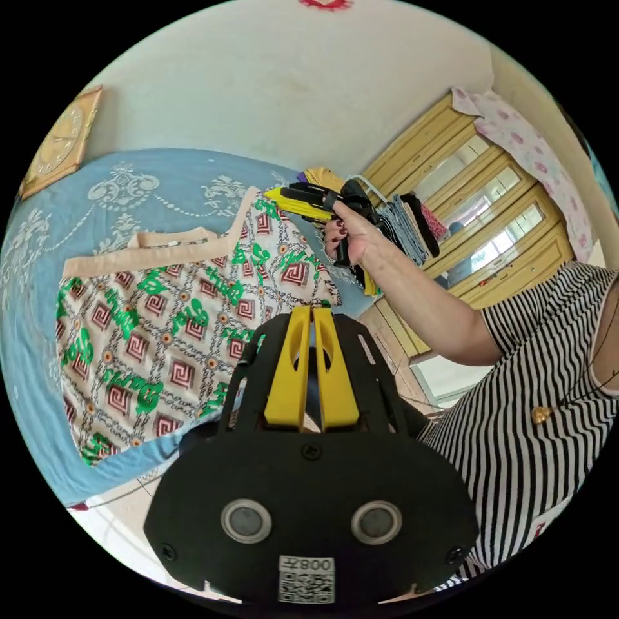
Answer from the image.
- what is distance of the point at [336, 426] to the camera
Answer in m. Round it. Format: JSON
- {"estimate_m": 0.06}
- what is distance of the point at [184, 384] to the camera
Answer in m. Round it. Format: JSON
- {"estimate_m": 0.26}
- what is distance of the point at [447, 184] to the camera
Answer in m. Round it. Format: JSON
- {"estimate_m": 1.24}
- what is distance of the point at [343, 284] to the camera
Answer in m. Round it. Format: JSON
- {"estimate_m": 0.75}
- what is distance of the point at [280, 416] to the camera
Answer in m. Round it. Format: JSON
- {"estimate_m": 0.06}
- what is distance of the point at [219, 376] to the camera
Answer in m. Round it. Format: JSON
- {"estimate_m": 0.31}
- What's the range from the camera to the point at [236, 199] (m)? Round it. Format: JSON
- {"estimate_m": 0.62}
